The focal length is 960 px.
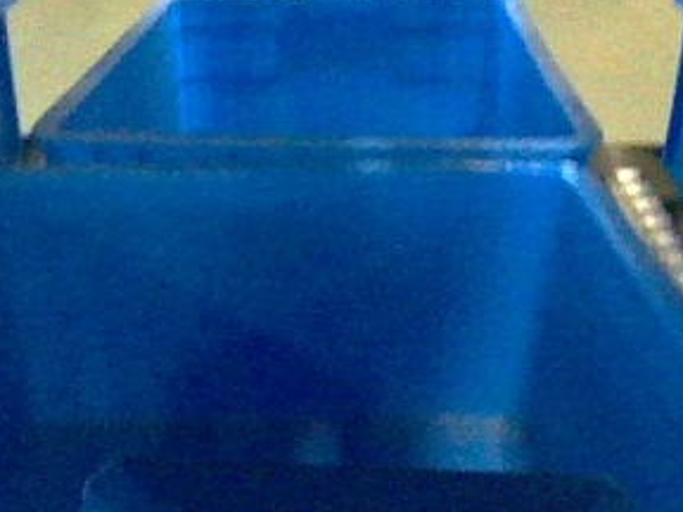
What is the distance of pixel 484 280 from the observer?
1.725 feet

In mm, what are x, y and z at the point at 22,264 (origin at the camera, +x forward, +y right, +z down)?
(500, -170, 4)

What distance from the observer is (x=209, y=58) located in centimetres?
92.1

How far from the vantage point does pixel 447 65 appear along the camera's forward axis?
0.913 meters

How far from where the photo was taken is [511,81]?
798mm

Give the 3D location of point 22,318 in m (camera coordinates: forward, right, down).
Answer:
(0.509, -0.174, 0.034)

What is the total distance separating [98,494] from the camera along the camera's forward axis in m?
0.067

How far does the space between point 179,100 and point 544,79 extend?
1.254 ft

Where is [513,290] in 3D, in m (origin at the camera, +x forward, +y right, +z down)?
(0.527, 0.092, 0.019)

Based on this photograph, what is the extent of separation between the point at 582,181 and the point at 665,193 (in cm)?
47.9

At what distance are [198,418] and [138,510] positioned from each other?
49.6 centimetres

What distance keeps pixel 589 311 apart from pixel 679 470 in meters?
0.117

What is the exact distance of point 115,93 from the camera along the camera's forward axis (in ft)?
2.276

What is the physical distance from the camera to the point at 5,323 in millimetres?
496

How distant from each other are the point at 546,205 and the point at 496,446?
139 mm

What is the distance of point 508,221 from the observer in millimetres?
513

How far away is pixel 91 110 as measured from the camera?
62.8 cm

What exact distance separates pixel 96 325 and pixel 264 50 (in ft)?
1.522
